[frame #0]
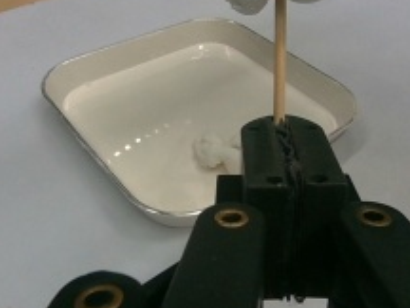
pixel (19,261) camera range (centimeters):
18.9
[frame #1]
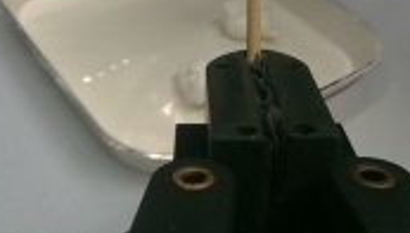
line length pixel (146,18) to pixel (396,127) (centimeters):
13.6
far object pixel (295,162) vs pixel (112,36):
pixel (112,36)
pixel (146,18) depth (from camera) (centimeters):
26.9
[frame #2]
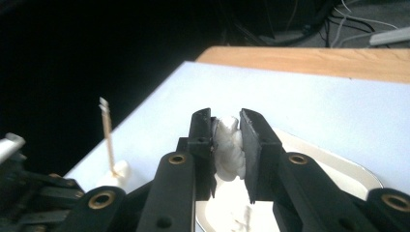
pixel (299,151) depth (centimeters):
25.1
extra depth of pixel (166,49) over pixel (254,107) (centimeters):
91.7
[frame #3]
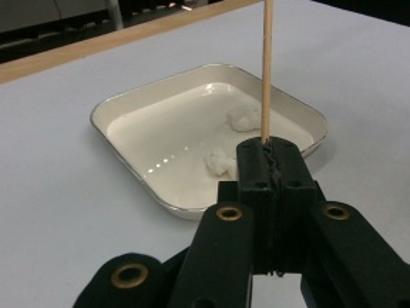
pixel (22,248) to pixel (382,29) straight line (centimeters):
50.6
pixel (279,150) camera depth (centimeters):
9.7
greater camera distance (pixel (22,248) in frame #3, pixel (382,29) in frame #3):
pixel (382,29) in frame #3
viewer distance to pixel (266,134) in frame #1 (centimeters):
8.1
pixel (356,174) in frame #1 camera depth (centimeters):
7.5
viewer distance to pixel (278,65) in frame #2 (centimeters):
42.3
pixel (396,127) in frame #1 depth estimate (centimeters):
23.7
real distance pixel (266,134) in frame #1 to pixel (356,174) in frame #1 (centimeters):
1.5
